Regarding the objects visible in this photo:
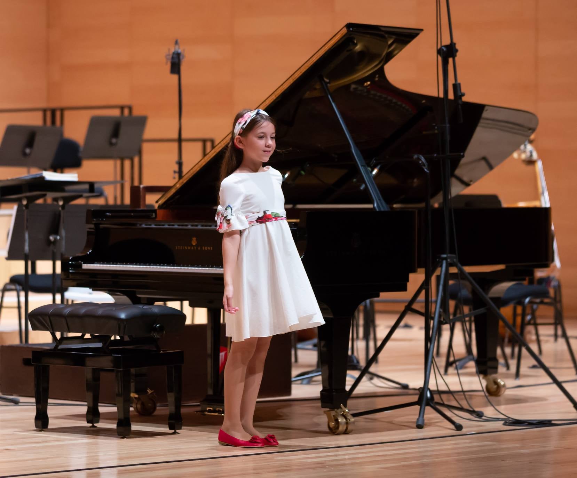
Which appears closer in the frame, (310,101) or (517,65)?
(310,101)

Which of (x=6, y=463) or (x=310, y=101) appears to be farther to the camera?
(x=310, y=101)

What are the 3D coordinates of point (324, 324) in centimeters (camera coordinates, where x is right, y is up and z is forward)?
(14, -34, 707)

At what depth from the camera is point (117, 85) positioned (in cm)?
2247

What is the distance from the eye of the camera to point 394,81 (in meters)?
20.5

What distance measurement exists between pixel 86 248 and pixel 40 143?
8.64m

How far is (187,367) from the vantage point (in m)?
8.57

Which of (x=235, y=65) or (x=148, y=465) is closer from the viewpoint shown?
(x=148, y=465)

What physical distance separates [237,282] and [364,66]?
5.79 feet

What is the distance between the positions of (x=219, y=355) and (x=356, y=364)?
3431 mm

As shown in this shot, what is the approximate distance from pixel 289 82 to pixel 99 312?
1.27 metres

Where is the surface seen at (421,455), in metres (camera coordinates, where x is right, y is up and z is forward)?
(0.47, -0.76, 6.25)

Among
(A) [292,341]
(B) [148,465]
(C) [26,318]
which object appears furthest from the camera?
(A) [292,341]

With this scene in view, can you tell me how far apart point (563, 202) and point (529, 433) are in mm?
12691

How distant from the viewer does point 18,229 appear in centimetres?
1143

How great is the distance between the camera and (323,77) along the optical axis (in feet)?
25.0

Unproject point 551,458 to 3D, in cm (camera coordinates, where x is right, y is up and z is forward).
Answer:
(90, -75, 611)

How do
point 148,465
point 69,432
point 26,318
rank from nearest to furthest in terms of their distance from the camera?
1. point 148,465
2. point 69,432
3. point 26,318

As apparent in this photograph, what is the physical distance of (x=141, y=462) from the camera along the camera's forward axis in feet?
19.4

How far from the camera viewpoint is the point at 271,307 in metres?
6.36

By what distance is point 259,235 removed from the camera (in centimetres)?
635

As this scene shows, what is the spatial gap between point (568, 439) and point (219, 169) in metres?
2.01

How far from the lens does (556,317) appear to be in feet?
40.5
